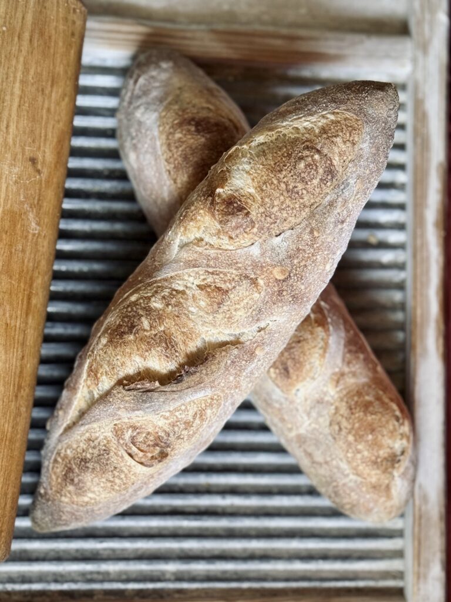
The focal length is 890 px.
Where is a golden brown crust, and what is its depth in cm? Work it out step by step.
Position in the image: (209, 283)
Endpoints: (44, 527), (374, 84)
Span in pixels = sqrt((374 - 44)^2 + (527 - 84)^2) = 552 px
Real span: about 29.8 cm
Distance from the camera = focal length * real span / span in pixels = 890 * 29.8 / 552 = 48.0 cm
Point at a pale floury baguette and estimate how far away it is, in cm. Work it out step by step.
Position in the image: (320, 349)
Endpoints: (135, 64), (396, 511)
Span in pixels = sqrt((396 - 135)^2 + (511 - 64)^2) = 518 px
Real span: about 31.2 cm
Distance from the camera = focal length * real span / span in pixels = 890 * 31.2 / 518 = 53.6 cm
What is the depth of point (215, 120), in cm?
52.5
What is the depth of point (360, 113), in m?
0.475
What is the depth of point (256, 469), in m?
0.584
